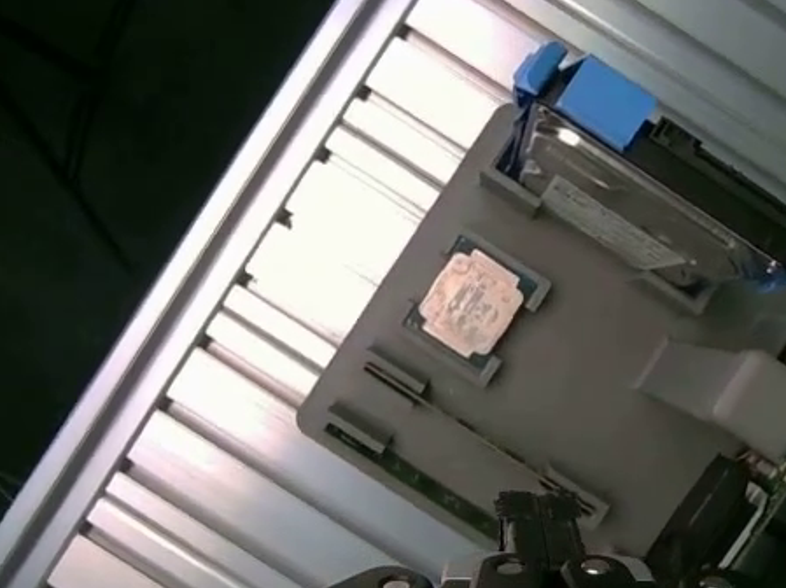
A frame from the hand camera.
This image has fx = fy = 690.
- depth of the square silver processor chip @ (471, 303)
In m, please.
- 0.35 m
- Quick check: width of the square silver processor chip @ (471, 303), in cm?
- 4 cm
